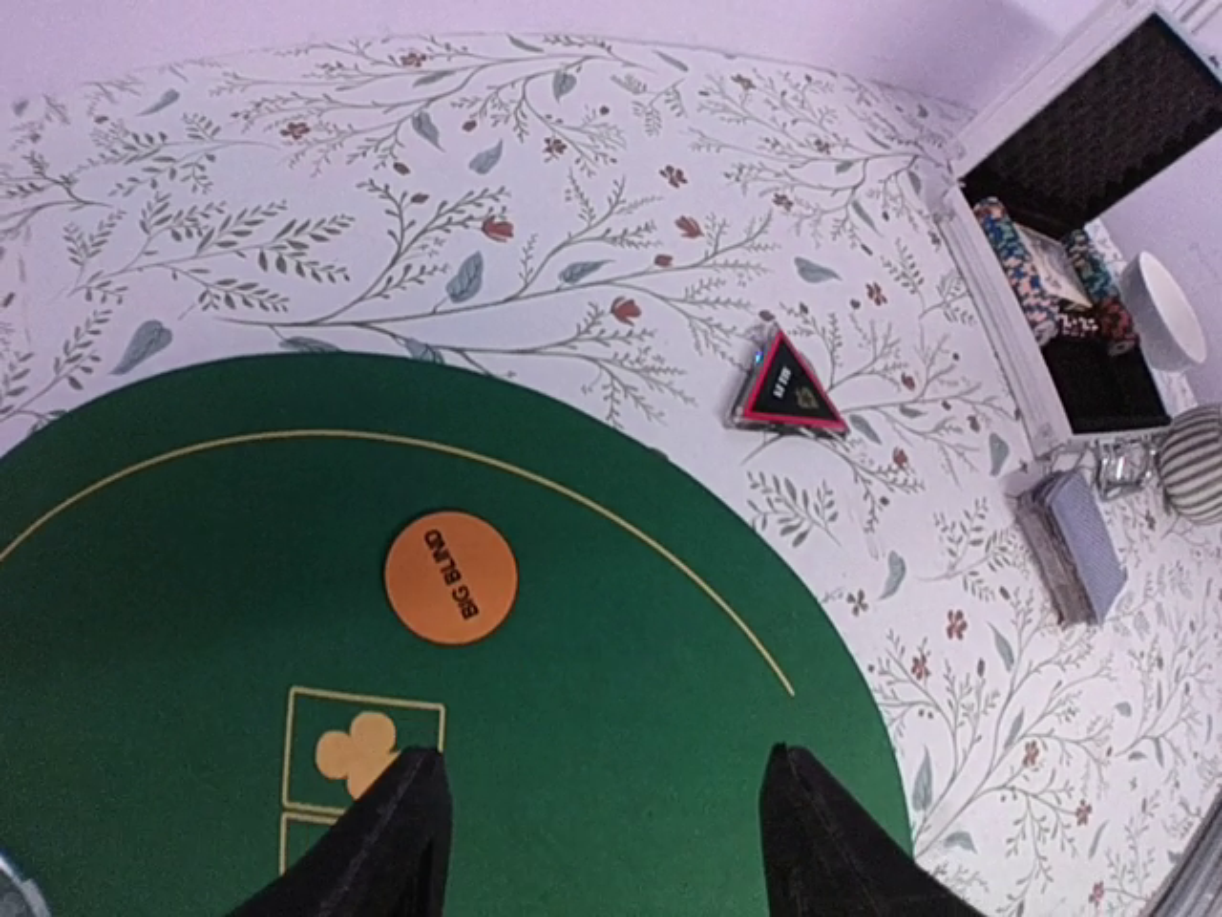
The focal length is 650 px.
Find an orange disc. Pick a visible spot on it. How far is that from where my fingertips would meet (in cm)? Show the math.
Where the fingertips would meet: pixel (607, 779), depth ≈ 9.4 cm
Orange disc: pixel (451, 568), depth ≈ 23.1 cm
Ahead = object depth - fingertip depth = 23.1 - 9.4 = 13.7 cm
Right of the fingertips ≈ -5.6 cm
Down from the fingertips ≈ -0.9 cm
Straight-line distance = √(ahead² + right² + down²) = √(13.7² + (-5.6)² + (-0.9)²) = 14.8 cm
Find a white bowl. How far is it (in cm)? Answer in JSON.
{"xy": [1159, 295], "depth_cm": 42.9}
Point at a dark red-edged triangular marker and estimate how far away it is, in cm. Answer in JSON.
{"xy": [787, 392], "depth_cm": 30.2}
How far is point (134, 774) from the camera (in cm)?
16.8
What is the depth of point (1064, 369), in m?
0.39
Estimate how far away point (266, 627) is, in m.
0.20
